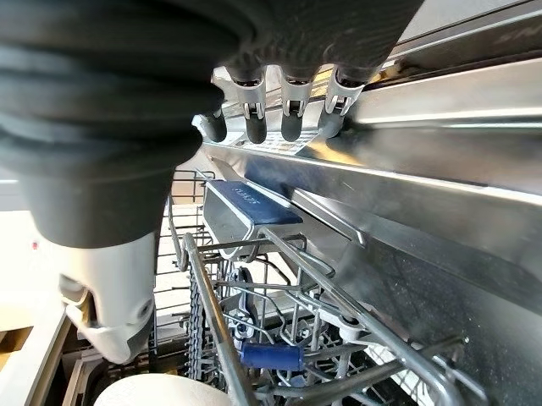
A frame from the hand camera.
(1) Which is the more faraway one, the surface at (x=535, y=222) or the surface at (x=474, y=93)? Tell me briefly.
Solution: I think the surface at (x=474, y=93).
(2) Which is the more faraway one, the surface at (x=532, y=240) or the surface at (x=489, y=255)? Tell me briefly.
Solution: I think the surface at (x=489, y=255).
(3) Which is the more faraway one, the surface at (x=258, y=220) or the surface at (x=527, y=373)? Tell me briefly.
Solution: I think the surface at (x=258, y=220).
